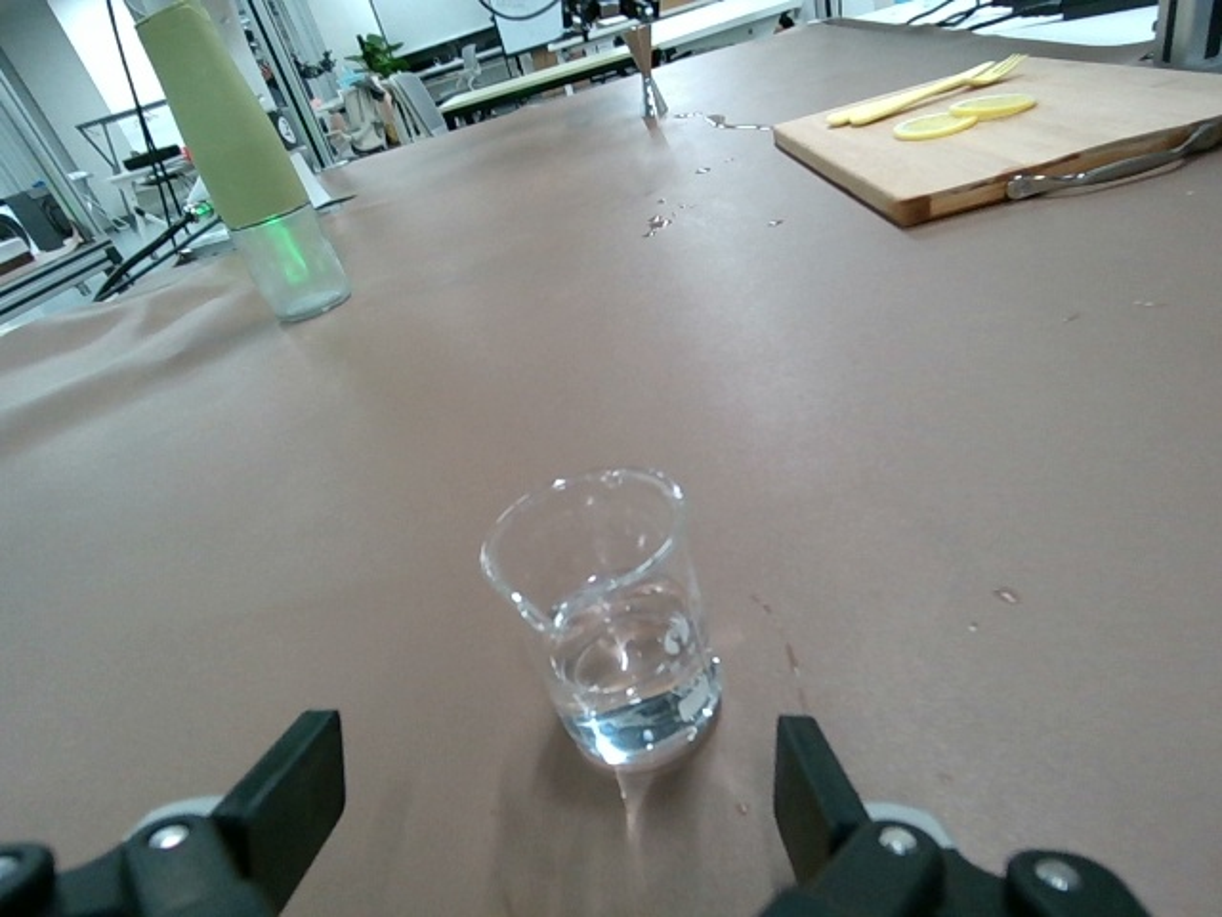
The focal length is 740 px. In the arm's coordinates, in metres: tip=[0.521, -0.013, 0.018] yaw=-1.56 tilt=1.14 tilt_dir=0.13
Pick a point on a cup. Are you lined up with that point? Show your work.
Cup: pixel (587, 554)
Where the gripper would land if lowered straight down: (598, 795)
Error right in the image ~ -0.004 m
Error up in the image ~ 0.091 m
Image right, in the arm's axes = (cos(yaw), sin(yaw)) = (cos(-1.56), sin(-1.56)) = (0.011, -1.000)
Image up, in the arm's axes = (-sin(yaw), cos(yaw)) = (1.000, 0.011)
Move = error right * image right + error up * image up = -0.004 * (0.011, -1.000) + 0.091 * (1.000, 0.011) = (0.091, 0.005) m
Goal = tip + move = (0.521, -0.013) + (0.091, 0.005) = (0.612, -0.008) m
Length of the move = sqrt(0.091**2 + 0.005**2) = 0.091 m
Lined up (within 0.02 m)? 0.091 >= 0.02, so no
